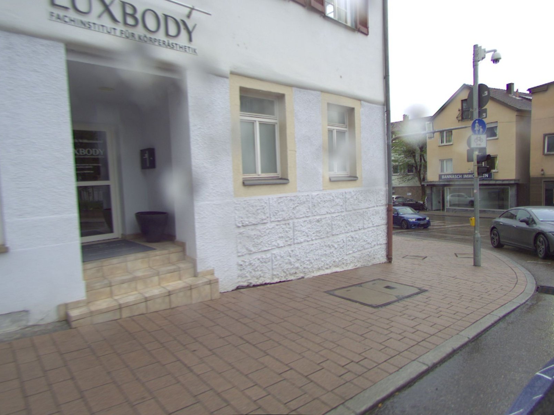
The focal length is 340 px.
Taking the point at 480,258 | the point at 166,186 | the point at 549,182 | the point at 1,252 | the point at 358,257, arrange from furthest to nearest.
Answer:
the point at 549,182, the point at 480,258, the point at 358,257, the point at 166,186, the point at 1,252

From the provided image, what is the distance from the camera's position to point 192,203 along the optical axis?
4.90 m

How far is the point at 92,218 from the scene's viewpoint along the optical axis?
8611 mm

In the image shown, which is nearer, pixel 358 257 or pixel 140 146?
pixel 140 146

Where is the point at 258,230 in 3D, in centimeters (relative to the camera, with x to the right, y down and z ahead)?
(-31, 36, 563)

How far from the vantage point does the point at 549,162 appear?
26.7 m

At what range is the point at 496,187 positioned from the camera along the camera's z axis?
32.8 m

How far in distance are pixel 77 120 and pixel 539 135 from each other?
106 ft

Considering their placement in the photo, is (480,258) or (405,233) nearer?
(480,258)

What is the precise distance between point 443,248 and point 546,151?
862 inches

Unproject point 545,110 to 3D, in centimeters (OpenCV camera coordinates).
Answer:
(2061, -717, 2665)

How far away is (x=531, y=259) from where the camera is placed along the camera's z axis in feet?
31.3

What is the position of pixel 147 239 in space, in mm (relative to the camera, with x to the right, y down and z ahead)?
(-2189, 520, 5762)

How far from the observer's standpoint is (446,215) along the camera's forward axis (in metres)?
30.0

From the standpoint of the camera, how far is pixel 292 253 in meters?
6.18

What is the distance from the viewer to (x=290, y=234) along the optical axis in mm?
6143

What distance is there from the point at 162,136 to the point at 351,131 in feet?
13.0

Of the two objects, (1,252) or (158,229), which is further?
(158,229)

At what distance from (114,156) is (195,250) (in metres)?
2.65

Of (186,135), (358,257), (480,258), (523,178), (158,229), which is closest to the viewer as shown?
(186,135)

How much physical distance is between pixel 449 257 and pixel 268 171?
6501 millimetres

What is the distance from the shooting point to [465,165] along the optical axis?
3270cm

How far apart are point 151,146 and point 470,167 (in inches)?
1303
